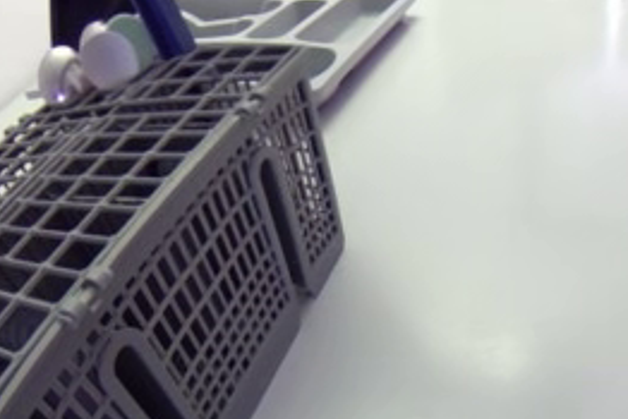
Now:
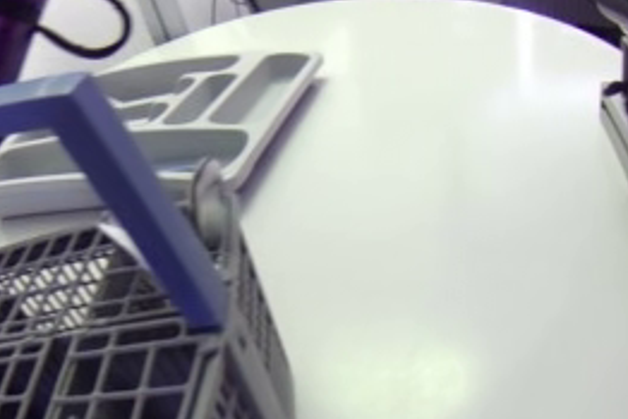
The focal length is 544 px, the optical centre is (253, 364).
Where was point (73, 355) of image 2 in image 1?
moved
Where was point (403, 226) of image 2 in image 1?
[491, 158]
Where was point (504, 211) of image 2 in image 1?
[595, 159]
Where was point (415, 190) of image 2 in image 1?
[505, 127]
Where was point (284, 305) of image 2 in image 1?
[361, 218]
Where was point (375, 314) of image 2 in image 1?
[458, 237]
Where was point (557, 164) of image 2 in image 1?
out of view
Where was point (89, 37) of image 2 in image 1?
out of view
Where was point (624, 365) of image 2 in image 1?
out of view
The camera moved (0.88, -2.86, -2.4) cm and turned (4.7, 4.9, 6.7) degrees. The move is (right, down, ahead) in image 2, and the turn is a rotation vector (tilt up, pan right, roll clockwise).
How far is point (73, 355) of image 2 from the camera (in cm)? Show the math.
Match in image 1: it moved, so can't triangulate
Depth ≈ 18.7 cm
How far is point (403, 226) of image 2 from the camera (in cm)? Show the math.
Match in image 1: (491, 158)
Lens distortion: too large to triangulate
Depth ≈ 36.3 cm
